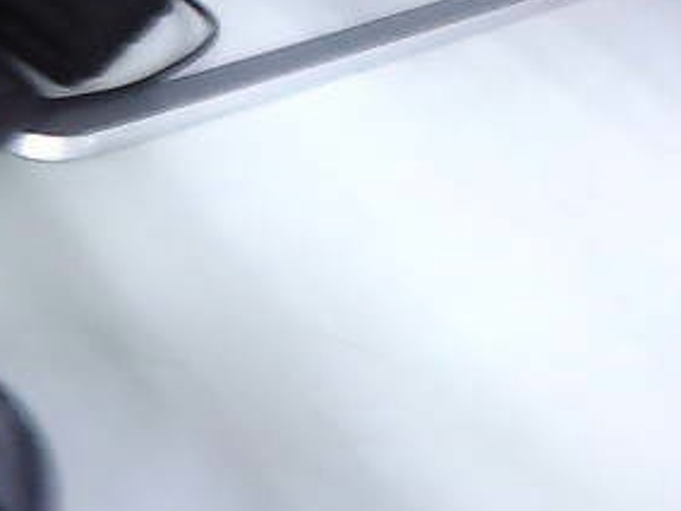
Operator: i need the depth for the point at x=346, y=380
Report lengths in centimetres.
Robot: 34.7 cm, roughly.
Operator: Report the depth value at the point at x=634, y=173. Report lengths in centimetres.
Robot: About 45.9 cm.
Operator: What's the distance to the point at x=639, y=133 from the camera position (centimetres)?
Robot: 48.0 cm.
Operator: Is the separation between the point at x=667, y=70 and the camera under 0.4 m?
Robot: Nope
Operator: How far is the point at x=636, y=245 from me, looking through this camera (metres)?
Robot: Looks like 0.427 m.
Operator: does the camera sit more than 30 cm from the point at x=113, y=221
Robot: Yep
